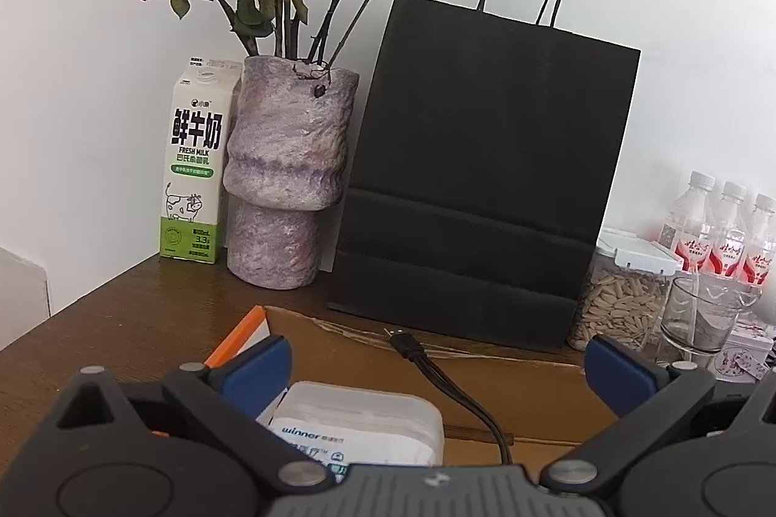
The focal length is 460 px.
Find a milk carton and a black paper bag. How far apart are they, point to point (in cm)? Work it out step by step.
Milk carton: at (204, 100), depth: about 43.9 cm
Black paper bag: at (492, 131), depth: about 43.0 cm
Gap across the image: about 30.7 cm
Depth gap = 43.9 - 43.0 = 0.9 cm
Total distance = sqrt(gap across the image^2 + depth gap^2) = sqrt(30.7^2 + 0.9^2) = 30.7 cm
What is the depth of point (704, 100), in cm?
51.5
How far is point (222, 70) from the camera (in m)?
0.451
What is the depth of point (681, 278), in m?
0.460
